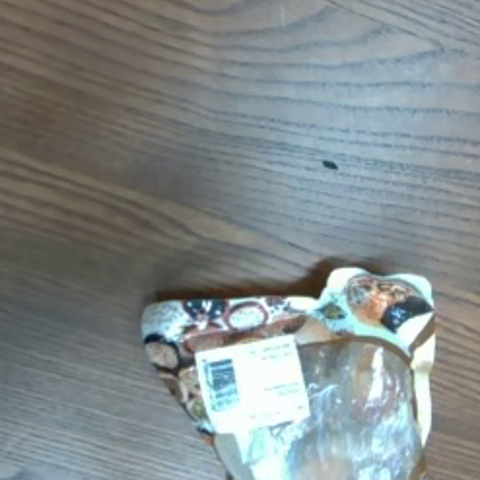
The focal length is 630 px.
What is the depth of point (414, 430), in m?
0.333
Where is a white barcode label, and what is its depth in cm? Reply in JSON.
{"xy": [249, 374], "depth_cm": 30.7}
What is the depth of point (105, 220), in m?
0.327
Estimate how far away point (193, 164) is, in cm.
32.8
